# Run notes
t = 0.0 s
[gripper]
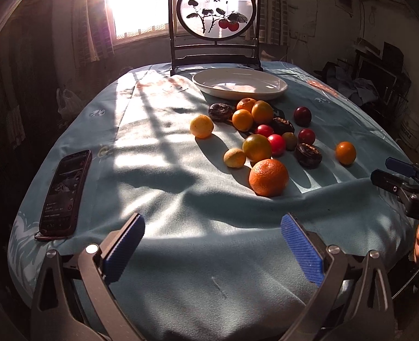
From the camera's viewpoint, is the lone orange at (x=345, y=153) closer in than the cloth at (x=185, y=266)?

no

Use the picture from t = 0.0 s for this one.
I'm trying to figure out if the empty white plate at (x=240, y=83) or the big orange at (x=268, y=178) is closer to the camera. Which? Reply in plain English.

When the empty white plate at (x=240, y=83) and the big orange at (x=268, y=178) are compared by distance to the camera, the closer is the big orange.

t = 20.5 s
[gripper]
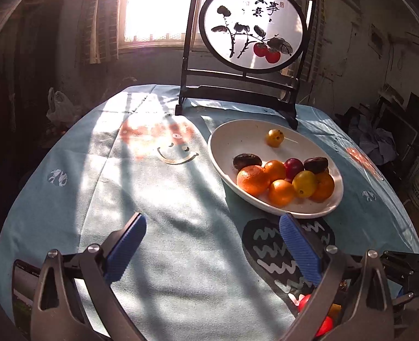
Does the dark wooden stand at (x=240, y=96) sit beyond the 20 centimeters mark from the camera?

yes

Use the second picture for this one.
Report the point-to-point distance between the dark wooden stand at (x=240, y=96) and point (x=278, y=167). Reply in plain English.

The real-world distance between the dark wooden stand at (x=240, y=96) and point (x=278, y=167) is approximately 31.5 centimeters.

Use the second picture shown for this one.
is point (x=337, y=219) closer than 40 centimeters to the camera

yes

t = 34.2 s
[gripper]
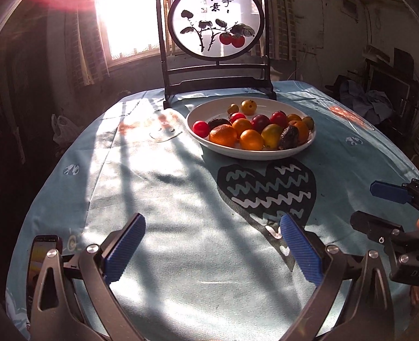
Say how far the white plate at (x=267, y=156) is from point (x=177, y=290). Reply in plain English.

Going straight from the white plate at (x=267, y=156) to point (x=177, y=290) covers 19.4 centimeters.

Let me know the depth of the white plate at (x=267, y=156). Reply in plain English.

In this image, the depth of the white plate at (x=267, y=156) is roughly 22.0 centimeters.

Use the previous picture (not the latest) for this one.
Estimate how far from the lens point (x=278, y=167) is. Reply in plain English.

The distance from the camera to point (x=278, y=167) comes out to 22.8 centimeters.

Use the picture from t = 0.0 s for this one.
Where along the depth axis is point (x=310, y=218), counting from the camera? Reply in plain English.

The z-distance from the camera to point (x=310, y=218) is 15.3 centimeters.

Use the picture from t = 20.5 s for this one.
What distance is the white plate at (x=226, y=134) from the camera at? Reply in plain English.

The photo places the white plate at (x=226, y=134) at a depth of 31.7 centimeters.

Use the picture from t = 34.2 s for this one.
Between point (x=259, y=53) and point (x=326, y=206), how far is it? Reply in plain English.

The real-world distance between point (x=326, y=206) and point (x=259, y=53) is approximately 103.6 centimeters.

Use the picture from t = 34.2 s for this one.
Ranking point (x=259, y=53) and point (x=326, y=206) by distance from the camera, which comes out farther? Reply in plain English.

Comparing point (x=326, y=206) and point (x=259, y=53), the more distant object is point (x=259, y=53).

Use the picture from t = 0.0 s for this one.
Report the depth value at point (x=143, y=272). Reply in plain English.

Along the camera's viewing axis, point (x=143, y=272) is 11.7 centimeters out.

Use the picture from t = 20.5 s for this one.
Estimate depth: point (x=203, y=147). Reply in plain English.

Looking through the camera, point (x=203, y=147) is about 30.8 centimeters away.

